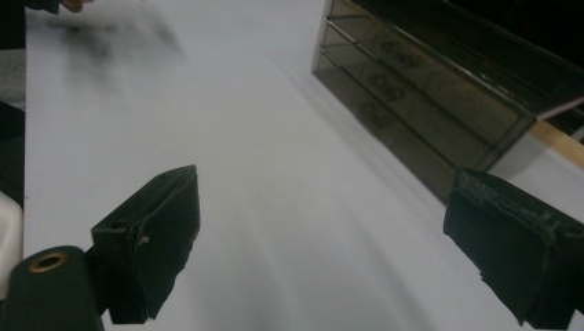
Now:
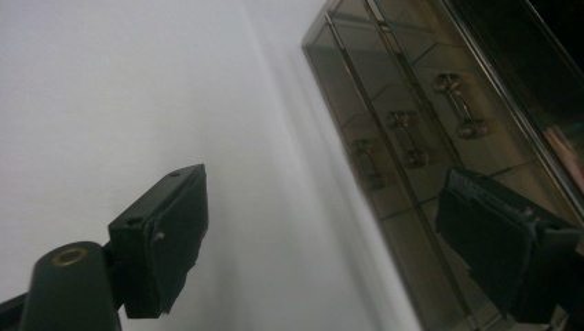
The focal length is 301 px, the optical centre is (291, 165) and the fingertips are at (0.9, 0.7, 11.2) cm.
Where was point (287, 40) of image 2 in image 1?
[302, 73]
